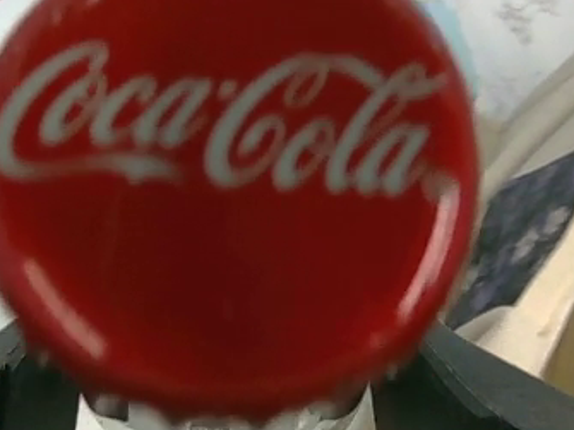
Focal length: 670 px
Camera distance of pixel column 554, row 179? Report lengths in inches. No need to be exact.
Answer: 15 inches
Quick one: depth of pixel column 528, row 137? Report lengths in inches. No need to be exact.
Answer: 19 inches
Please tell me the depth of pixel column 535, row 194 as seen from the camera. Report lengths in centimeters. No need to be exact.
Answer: 40 centimeters
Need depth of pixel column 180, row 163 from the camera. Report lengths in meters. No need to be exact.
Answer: 0.07 meters
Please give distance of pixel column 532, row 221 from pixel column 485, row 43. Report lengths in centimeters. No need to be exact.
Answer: 35 centimeters
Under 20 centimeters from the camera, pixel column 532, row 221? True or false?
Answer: false
